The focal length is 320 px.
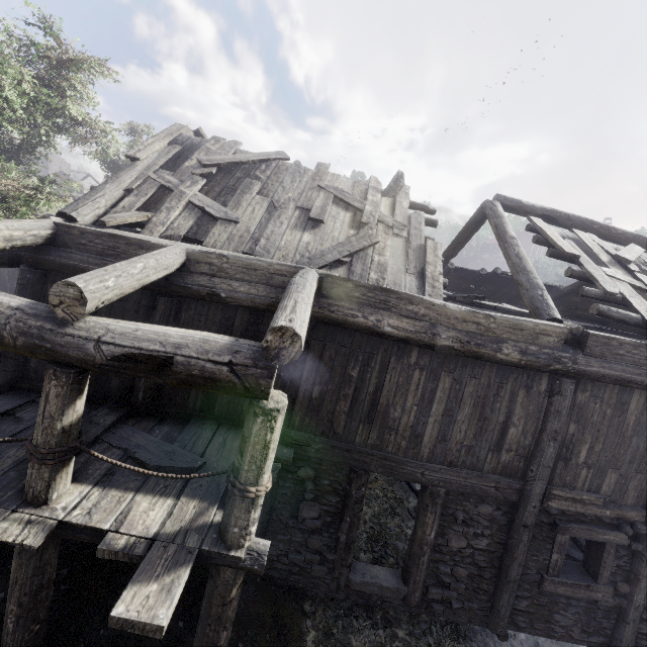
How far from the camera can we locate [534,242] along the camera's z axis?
8289 millimetres

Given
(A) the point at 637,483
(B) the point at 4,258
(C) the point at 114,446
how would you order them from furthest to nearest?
(B) the point at 4,258
(A) the point at 637,483
(C) the point at 114,446

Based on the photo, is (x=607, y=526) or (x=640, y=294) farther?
(x=640, y=294)

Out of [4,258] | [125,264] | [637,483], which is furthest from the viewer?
[4,258]

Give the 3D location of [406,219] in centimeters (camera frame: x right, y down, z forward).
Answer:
(212, -263, 821)

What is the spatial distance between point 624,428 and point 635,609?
363 centimetres

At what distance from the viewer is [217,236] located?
659 centimetres

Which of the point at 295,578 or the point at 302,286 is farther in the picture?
the point at 295,578

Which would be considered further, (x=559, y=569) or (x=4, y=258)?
(x=4, y=258)

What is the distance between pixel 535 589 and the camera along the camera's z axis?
6.27 metres

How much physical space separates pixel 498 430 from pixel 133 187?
8870mm

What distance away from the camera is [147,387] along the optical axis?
5664 millimetres

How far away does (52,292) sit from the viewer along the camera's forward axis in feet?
11.0

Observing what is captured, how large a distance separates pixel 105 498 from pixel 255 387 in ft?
8.28

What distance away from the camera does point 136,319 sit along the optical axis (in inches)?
222

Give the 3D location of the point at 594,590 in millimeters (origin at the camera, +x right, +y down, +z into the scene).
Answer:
(5169, 5092, 6160)

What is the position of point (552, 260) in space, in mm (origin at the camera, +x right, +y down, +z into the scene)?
(42270, -11664, 59719)

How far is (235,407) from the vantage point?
5.82 metres

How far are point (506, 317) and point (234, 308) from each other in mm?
4683

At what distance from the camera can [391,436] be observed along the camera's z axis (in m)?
5.87

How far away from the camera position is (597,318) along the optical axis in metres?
10.5

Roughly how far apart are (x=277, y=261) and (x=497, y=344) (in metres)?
4.13

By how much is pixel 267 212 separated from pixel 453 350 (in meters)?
4.96
